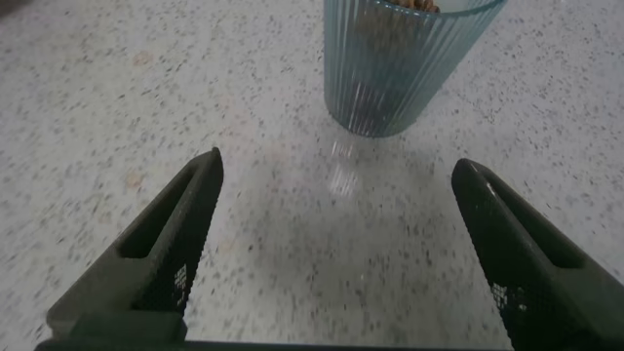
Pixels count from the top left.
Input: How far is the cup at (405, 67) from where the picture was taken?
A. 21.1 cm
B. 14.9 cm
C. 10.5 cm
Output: B
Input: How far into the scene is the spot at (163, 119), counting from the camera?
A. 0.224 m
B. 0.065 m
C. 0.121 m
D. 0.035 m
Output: A
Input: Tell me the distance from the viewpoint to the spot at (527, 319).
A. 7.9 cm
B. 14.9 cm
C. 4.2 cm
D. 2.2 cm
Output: A
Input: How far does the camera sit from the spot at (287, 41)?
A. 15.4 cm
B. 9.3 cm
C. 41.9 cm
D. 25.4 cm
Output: D
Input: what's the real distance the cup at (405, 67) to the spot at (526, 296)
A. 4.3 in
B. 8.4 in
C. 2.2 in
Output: A
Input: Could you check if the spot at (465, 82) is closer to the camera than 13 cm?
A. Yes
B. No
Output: B
